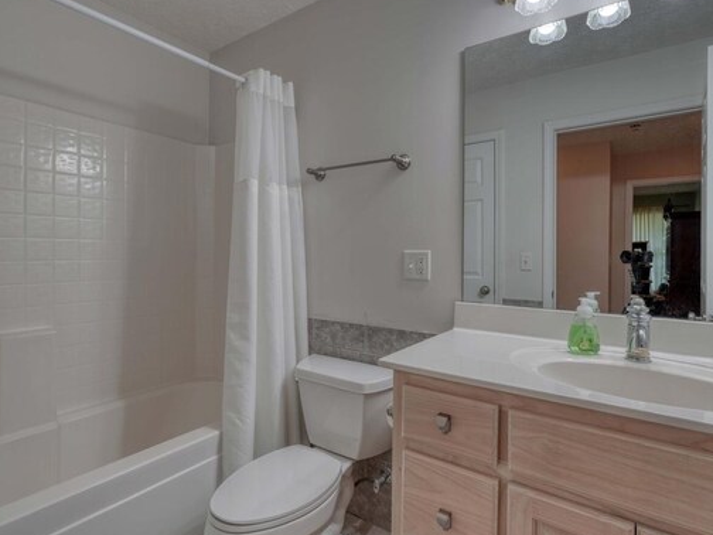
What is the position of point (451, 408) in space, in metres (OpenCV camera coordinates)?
(0.23, 0.33, 0.93)

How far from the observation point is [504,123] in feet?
4.45

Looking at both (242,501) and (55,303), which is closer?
(242,501)

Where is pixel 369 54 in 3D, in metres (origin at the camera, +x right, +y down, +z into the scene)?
(0.06, -0.90, 1.64)

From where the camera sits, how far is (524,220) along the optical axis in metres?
1.35

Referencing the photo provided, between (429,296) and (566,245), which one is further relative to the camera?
(429,296)

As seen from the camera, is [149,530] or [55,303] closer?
[149,530]

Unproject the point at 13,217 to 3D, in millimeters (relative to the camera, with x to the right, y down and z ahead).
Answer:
(-1396, -206, 1624)

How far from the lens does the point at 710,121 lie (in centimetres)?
104

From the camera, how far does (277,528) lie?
3.59 feet

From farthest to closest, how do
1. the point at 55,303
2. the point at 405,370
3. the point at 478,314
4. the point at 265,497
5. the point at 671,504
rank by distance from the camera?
1. the point at 55,303
2. the point at 478,314
3. the point at 265,497
4. the point at 405,370
5. the point at 671,504

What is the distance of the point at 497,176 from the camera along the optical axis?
4.52 feet

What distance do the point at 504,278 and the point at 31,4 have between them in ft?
7.31

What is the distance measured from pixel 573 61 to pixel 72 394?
2.38 meters

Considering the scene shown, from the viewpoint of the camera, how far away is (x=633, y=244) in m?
1.18

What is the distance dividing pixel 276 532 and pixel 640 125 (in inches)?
60.9

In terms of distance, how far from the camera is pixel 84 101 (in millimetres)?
1838

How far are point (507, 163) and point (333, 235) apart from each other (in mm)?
791

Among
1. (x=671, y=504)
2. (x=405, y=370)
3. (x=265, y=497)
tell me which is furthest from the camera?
(x=265, y=497)

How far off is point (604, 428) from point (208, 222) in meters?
2.15

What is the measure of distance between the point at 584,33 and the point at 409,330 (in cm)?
116

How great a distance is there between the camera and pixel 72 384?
1804 millimetres

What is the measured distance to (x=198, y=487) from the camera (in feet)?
4.90
